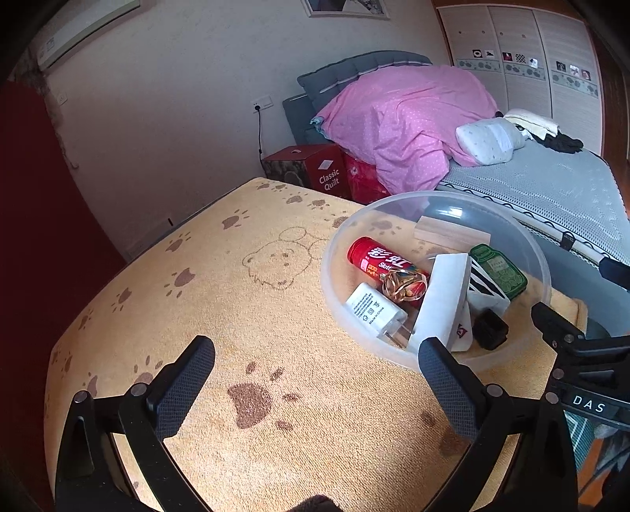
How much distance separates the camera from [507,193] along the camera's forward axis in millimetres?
752

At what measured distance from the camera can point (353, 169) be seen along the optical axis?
137.9 centimetres

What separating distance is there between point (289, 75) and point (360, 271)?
1.86 meters

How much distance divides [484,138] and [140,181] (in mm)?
2010

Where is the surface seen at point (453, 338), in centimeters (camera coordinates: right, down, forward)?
(9.6, 4.9, 14.4)

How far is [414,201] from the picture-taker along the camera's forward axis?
0.908ft

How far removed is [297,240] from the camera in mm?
324

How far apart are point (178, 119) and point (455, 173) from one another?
1.65 metres

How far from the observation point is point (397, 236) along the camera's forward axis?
27.6cm

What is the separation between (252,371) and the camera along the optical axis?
0.20 meters

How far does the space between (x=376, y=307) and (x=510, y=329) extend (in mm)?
124

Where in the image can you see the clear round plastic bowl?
(528, 244)

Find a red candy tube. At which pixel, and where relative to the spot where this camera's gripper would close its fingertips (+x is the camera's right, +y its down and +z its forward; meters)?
[378,258], offset (0.058, -0.044, 0.087)

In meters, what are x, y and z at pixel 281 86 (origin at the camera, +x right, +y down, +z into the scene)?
(-0.252, -1.345, 1.417)

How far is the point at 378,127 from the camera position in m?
1.03

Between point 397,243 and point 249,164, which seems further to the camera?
point 249,164

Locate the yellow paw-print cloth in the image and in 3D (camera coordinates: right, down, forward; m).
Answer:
(205, 315), at (-0.130, 0.056, 0.263)

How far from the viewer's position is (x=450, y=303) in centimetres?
15.3

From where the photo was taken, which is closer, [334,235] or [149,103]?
[334,235]

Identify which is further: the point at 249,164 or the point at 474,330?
the point at 249,164
